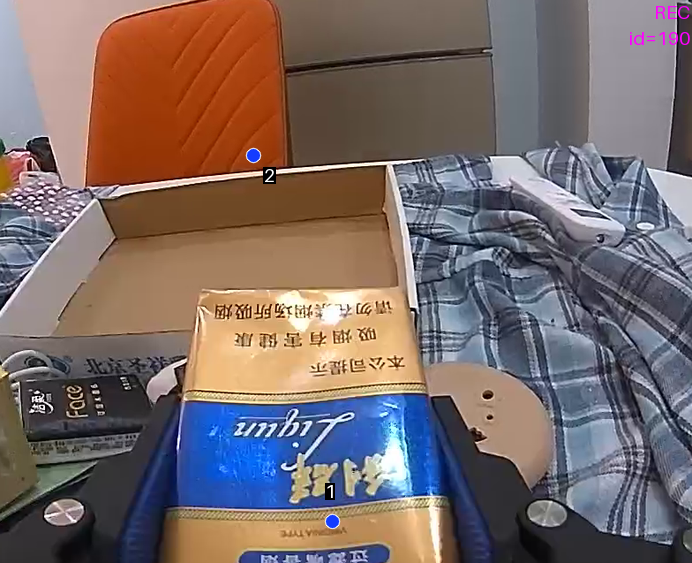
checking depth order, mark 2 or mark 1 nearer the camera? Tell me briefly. Checking mark 2 against mark 1, the one with less depth is mark 1.
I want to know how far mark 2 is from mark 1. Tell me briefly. The actual distance between mark 2 and mark 1 is close to 618 mm.
